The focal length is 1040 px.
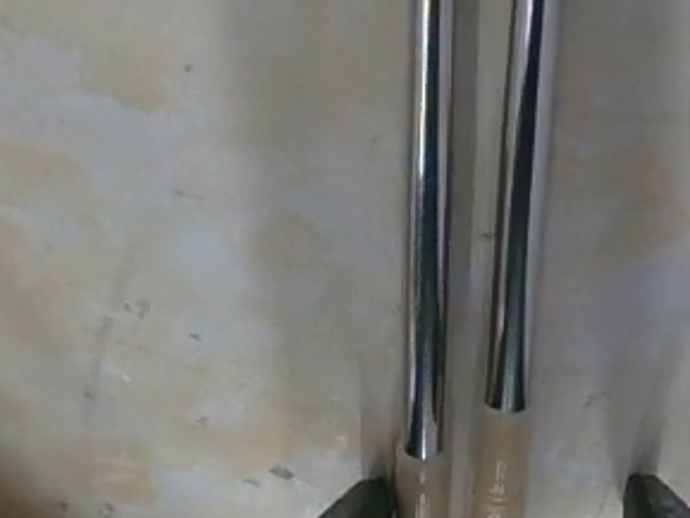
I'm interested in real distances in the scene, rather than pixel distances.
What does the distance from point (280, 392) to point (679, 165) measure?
0.060m

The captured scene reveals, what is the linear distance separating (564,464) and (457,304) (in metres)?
0.031

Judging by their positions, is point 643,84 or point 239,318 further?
point 239,318

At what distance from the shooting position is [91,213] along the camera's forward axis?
0.129 metres

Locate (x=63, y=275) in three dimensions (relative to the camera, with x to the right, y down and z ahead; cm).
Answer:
(-3.4, 0.2, 13.5)

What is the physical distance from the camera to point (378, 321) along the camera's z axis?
132 mm

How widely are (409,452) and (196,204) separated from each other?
4.5 cm

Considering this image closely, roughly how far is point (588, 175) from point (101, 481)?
0.274 ft

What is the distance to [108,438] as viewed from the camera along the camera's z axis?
149mm

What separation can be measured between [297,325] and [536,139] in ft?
0.130

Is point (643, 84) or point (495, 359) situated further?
point (495, 359)

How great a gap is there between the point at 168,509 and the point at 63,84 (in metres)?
0.066

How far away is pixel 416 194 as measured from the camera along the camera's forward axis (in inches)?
4.76

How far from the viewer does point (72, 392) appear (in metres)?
0.145

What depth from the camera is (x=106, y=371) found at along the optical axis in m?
0.143

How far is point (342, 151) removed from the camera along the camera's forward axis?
0.120 metres

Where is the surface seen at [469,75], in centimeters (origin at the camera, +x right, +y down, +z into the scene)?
(1.4, -2.0, 11.3)

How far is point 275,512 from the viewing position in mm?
153

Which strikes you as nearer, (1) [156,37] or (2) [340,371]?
(1) [156,37]

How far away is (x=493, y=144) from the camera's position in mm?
116

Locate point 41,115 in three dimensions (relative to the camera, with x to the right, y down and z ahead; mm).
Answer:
(-33, -15, 123)
